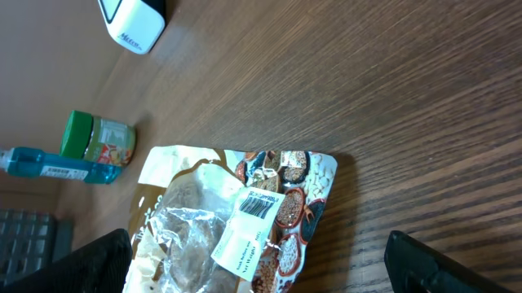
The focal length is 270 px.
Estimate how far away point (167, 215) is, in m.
0.215
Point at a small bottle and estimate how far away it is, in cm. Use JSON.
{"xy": [26, 162], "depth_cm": 35.9}
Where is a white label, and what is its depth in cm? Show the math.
Position in the image: (238, 251)
Edge pixels: (230, 271), (262, 189)
Apparent size = sqrt((262 - 230)^2 + (271 - 189)^2) = 88 px
Actual size: about 4.8 cm
Distance from the camera = focal length * actual size / apparent size = 270 * 4.8 / 88 = 14.7 cm
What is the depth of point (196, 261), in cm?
17.2
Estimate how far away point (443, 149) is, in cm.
10.8
